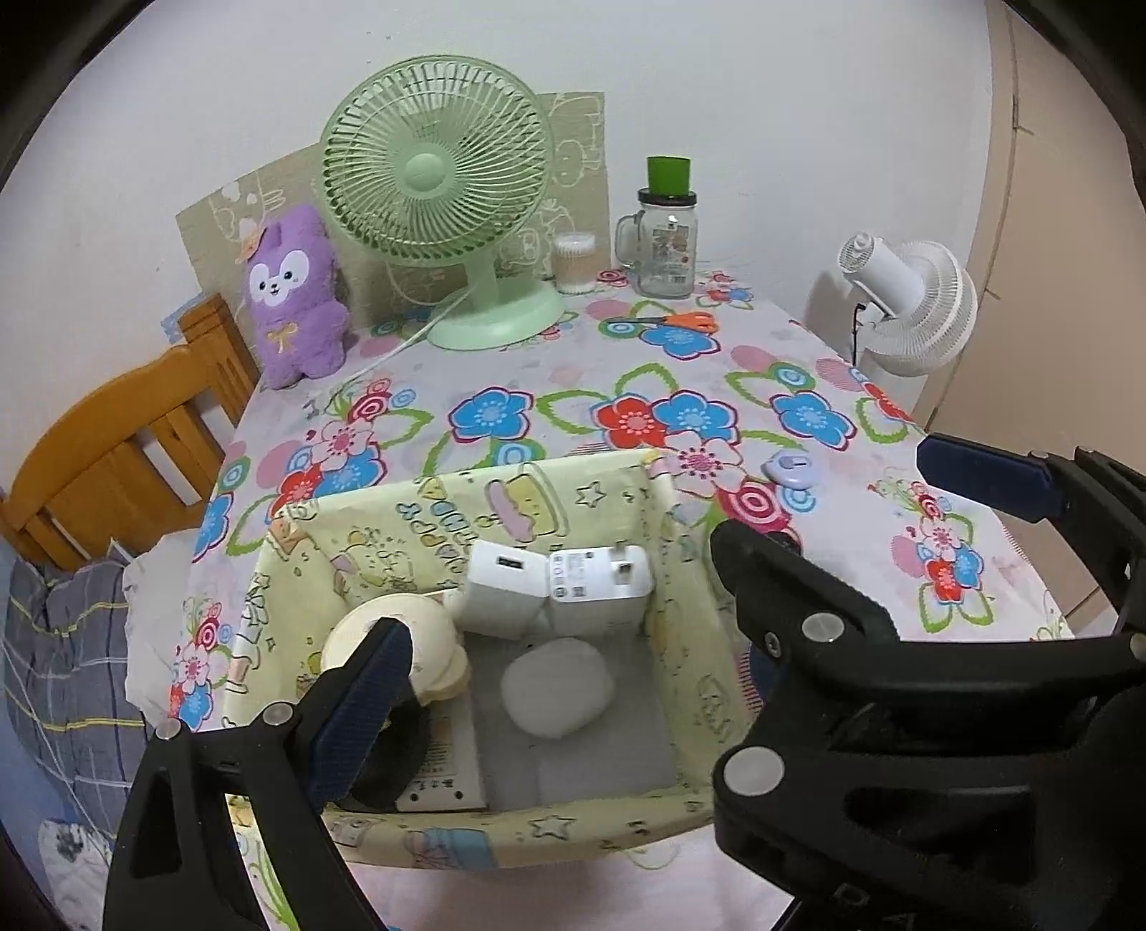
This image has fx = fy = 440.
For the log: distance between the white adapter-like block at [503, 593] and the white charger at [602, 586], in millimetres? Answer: 46 mm
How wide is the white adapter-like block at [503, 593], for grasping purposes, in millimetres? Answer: 38 mm
